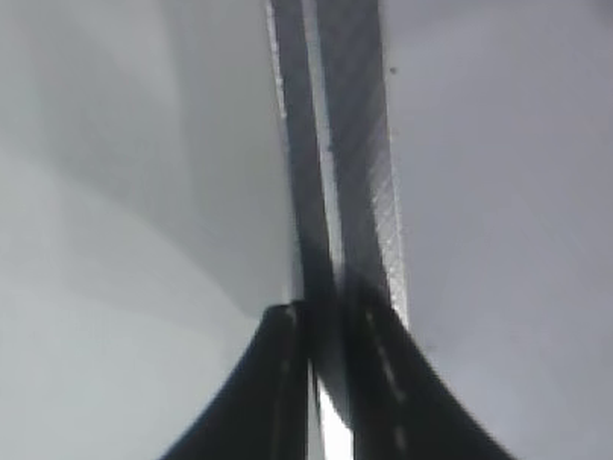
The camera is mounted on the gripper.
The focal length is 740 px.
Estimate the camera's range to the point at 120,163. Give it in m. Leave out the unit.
0.138

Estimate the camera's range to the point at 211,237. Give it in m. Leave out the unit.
0.144

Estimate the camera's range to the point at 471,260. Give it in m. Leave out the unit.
0.145

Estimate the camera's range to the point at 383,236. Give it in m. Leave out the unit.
0.136

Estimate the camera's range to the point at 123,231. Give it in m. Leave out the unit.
0.145

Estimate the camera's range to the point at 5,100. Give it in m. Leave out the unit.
0.135

